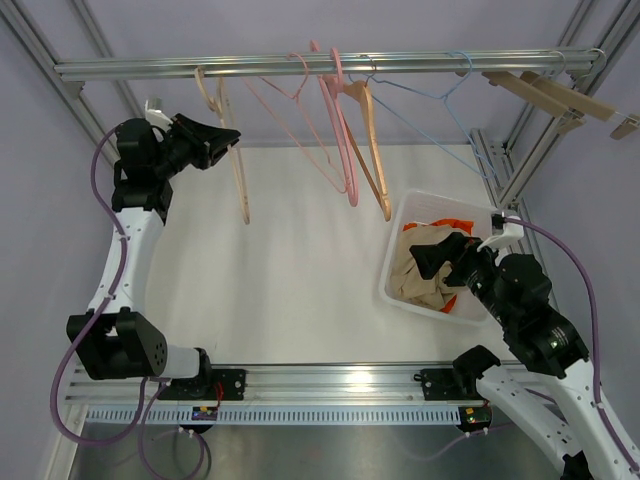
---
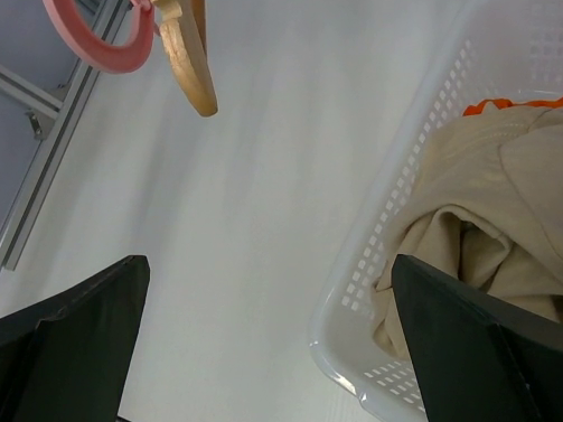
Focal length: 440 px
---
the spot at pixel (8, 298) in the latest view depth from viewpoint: 72.7 cm
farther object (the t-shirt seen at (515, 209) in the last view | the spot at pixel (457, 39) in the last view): the spot at pixel (457, 39) in the last view
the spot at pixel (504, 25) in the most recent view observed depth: 36.8 cm
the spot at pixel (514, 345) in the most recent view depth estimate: 7.7 cm
